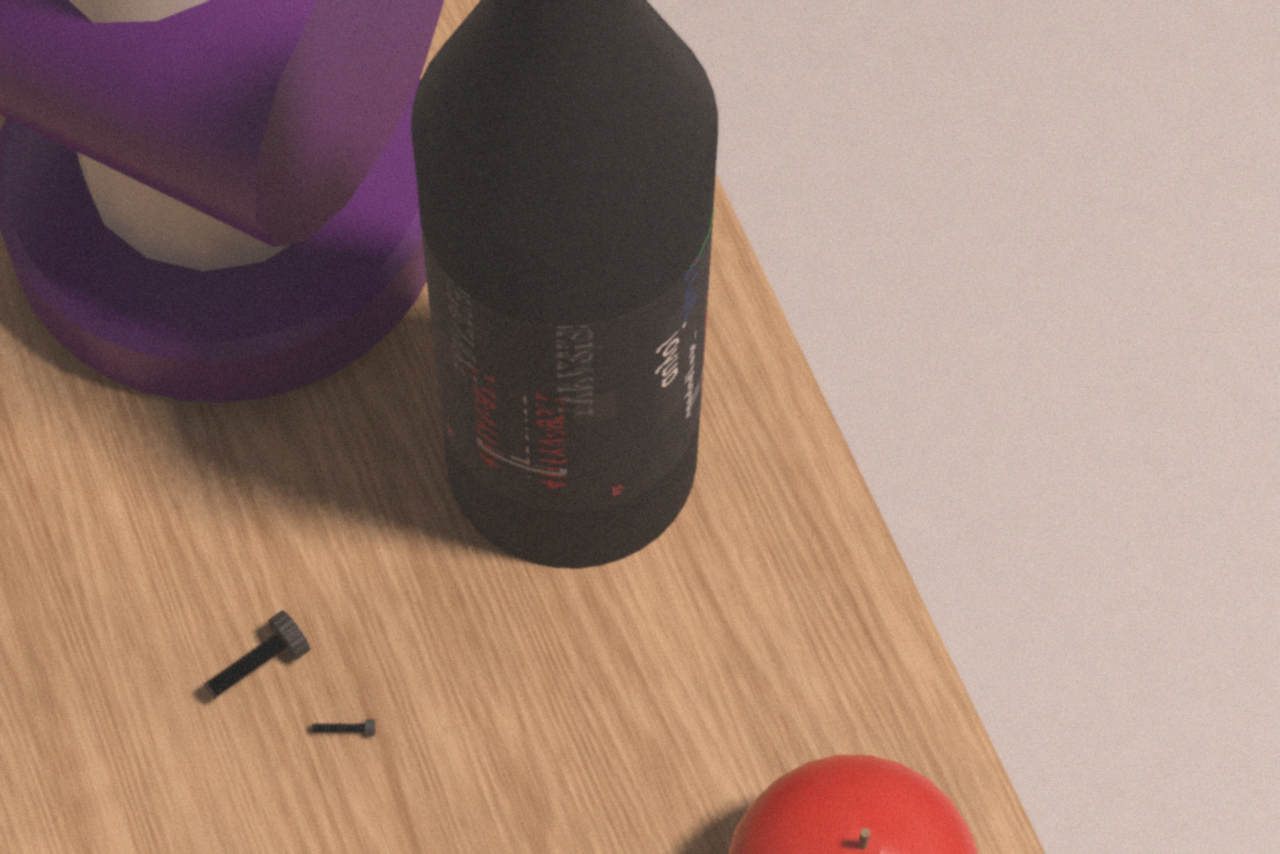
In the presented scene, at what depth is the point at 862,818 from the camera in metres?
0.79

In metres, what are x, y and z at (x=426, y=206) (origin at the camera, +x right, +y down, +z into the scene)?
(-0.053, -0.055, 0.745)

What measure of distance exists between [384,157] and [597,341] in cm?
17.3

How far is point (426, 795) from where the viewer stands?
85.7 cm

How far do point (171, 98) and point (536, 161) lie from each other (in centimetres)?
13.0

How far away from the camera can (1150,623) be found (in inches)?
71.16

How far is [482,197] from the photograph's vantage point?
0.72 metres

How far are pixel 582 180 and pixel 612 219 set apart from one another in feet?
0.05

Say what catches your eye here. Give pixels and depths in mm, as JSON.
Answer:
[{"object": "bolt", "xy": [346, 727], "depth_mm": 862}]

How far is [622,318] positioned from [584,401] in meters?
0.04

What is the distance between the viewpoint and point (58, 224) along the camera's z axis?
35.41 inches

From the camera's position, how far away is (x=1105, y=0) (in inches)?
79.17

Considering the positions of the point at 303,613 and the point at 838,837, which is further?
the point at 303,613

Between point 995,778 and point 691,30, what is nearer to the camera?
point 995,778

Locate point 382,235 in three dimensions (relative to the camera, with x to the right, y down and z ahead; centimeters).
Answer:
(-7.7, -5.7, 89.9)

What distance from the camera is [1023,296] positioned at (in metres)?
1.91

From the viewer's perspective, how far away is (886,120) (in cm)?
196.6
